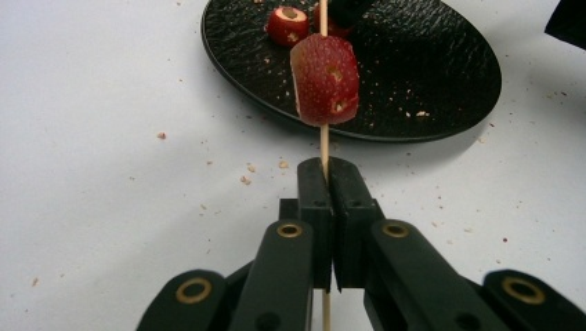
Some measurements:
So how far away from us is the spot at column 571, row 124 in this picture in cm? 21.5 centimetres.
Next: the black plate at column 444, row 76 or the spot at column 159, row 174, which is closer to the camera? The spot at column 159, row 174.
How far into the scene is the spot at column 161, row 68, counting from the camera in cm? 19.7 centimetres.
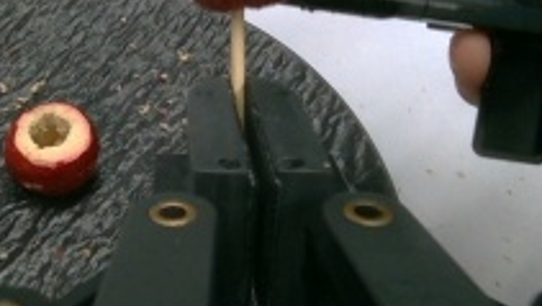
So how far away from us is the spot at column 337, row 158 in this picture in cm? 20.8 centimetres.
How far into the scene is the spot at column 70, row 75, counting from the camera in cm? 20.8 centimetres.
